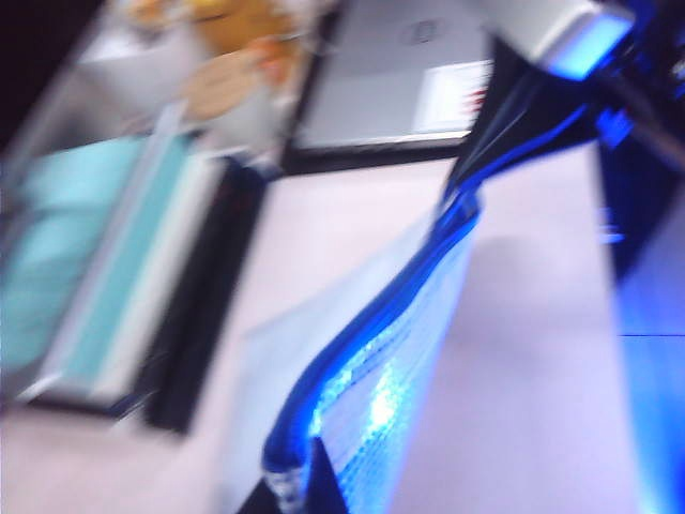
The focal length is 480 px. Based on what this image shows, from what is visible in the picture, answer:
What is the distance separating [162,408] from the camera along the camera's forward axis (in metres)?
0.39

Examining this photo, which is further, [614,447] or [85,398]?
[85,398]

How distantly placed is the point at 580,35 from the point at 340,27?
1.630 feet

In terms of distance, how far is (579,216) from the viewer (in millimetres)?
382

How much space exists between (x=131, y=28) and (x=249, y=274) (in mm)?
303

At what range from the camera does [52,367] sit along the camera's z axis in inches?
13.79

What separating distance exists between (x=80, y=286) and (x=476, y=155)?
1.049 ft

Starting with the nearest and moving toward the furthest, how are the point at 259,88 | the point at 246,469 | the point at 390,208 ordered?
the point at 246,469
the point at 390,208
the point at 259,88

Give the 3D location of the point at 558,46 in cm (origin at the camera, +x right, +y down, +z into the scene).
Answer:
(6.8, -6.9, 16.0)

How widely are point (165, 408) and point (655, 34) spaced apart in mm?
390

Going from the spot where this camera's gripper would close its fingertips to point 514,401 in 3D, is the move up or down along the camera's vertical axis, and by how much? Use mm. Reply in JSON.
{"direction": "down", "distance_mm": 58}

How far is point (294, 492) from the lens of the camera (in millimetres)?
79

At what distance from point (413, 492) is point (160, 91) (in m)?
0.51

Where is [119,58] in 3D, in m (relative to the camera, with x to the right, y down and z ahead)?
(-0.259, -0.223, 0.544)

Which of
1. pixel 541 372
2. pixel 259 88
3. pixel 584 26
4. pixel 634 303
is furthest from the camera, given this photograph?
pixel 634 303

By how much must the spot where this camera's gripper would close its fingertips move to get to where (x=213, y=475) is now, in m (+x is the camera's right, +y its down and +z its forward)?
(-0.096, 0.128, 0.278)

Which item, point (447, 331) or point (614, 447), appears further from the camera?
point (447, 331)

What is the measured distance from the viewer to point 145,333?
40.4 cm

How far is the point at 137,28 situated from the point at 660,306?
42.31 inches

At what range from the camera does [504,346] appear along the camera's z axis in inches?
13.69

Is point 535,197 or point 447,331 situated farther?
point 535,197

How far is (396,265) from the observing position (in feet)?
1.37

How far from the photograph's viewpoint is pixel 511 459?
1.014ft

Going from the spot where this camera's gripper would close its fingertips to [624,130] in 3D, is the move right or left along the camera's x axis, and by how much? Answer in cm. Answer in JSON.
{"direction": "right", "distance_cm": 12.9}

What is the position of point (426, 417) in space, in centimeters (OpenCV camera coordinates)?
(5.2, 11.1, 34.1)

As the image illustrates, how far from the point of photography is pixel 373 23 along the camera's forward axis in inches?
22.77

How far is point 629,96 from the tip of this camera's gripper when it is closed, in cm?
19.5
